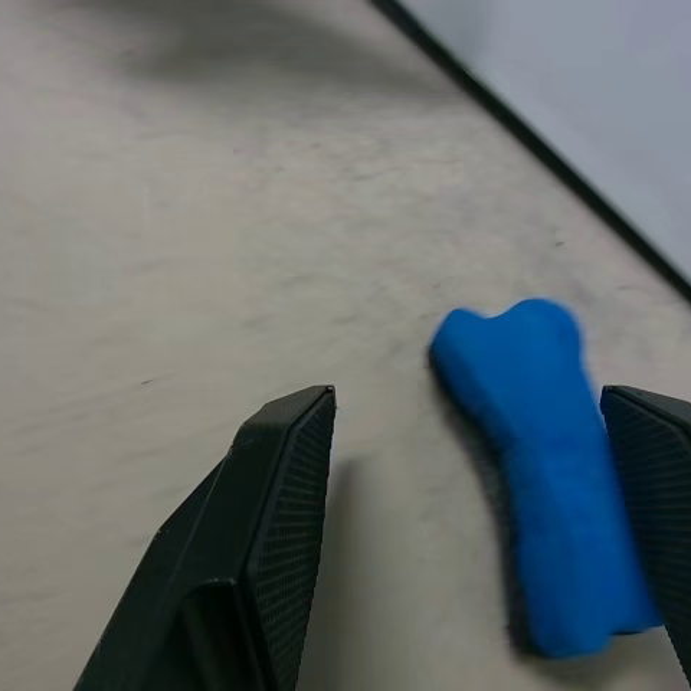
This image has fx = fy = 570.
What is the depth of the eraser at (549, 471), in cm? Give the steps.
True size ≈ 6.9 cm
Opposite edges: (495, 317), (609, 639)
Size in pixels = sqrt((609 - 495)^2 + (639 - 317)^2) = 342 px
Distance = focal length * true size / size in pixels = 570 * 6.9 / 342 = 11.5 cm
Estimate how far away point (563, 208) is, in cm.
19.7
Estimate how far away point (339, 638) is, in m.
0.097
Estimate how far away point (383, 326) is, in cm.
14.3
